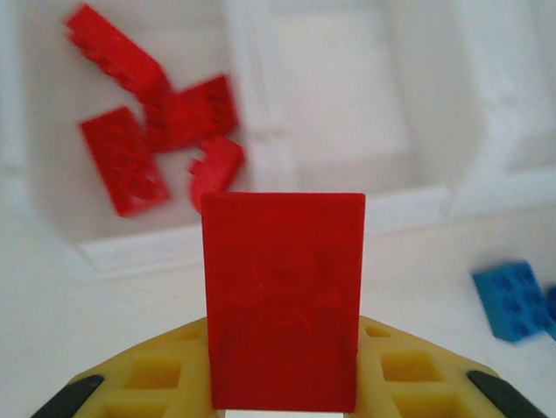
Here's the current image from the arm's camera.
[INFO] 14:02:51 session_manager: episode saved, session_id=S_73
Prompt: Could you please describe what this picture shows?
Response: A yellow gripper holds a red block in front of a white compartmented tray with more red blocks in its left section, while blue blocks lie on the pale surface to the right.

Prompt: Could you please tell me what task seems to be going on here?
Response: It looks like toy bricks are being sorted by colour into a tray.

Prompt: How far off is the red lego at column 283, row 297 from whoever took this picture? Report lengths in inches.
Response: 2.7 inches

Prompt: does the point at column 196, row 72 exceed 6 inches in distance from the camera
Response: yes

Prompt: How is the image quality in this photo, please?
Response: The photo is bright but rather soft and blurry, especially in the background.

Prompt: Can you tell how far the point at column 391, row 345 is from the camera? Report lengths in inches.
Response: 2.9 inches

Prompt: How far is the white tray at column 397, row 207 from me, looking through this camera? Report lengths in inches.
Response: 8.0 inches

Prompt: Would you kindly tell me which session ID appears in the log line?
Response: The session ID in the log line is S_73.

